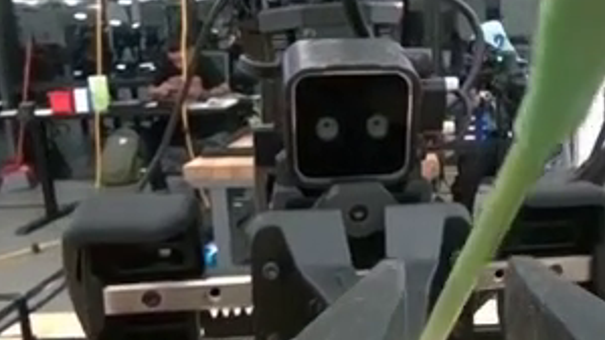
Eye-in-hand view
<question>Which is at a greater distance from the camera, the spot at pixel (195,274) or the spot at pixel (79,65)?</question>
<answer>spot at pixel (79,65)</answer>
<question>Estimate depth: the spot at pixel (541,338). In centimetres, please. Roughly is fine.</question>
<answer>8</answer>
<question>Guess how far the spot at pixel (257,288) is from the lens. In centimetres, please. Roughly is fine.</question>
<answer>21</answer>
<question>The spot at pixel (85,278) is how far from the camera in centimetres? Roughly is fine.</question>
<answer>23</answer>
